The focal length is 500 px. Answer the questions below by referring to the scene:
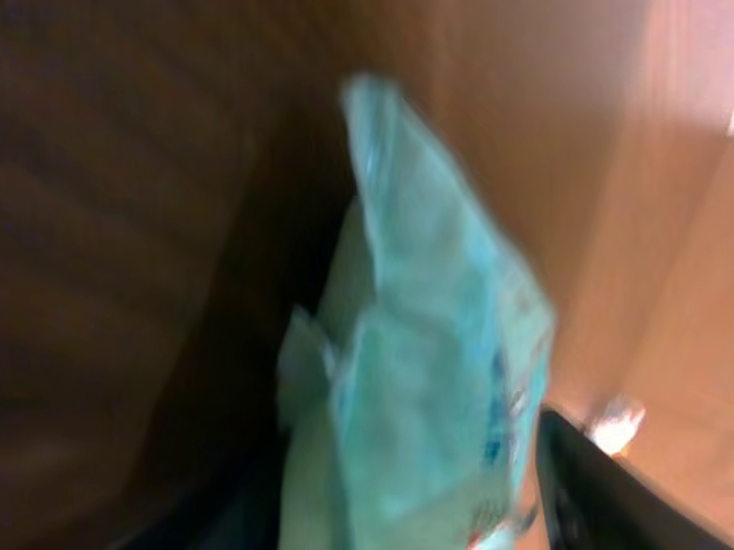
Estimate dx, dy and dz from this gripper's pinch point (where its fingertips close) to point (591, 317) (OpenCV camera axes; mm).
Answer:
(133, -8, 203)

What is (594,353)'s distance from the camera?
13.56 inches

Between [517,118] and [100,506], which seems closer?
[100,506]

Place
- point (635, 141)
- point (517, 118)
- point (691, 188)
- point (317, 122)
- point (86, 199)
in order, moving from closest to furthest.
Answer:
point (86, 199), point (317, 122), point (517, 118), point (635, 141), point (691, 188)

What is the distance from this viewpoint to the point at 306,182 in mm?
81

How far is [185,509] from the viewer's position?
0.207 ft

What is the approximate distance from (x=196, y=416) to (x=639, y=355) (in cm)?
70.8

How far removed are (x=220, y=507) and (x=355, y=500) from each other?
0.90 inches

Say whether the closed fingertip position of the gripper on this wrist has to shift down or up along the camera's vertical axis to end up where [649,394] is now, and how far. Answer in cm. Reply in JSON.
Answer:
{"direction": "down", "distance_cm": 12.8}

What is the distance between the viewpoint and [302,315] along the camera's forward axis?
8.9cm

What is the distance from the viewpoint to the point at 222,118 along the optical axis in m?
0.066

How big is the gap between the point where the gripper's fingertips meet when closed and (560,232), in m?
0.133

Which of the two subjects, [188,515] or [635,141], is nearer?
[188,515]

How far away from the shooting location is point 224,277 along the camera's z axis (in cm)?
7.4

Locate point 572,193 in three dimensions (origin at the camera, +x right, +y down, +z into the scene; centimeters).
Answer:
(8.1, -3.2, 19.1)

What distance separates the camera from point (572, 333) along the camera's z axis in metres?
0.271

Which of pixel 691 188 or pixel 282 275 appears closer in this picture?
pixel 282 275

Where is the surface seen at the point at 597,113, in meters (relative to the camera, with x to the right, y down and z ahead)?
(0.088, -0.062, 0.183)

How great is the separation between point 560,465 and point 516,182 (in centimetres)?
9.4

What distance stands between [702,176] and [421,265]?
642mm

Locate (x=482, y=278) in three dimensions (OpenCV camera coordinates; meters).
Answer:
(0.020, 0.001, 0.086)

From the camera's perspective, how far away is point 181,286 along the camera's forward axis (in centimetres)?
6.9

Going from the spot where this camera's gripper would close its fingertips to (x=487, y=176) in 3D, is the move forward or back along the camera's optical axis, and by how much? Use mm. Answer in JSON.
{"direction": "forward", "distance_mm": 35}

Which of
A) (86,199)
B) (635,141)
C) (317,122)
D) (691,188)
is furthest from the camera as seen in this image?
(691,188)

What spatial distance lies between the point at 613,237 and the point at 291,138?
255mm

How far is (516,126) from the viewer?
0.133 meters

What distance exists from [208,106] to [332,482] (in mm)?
57
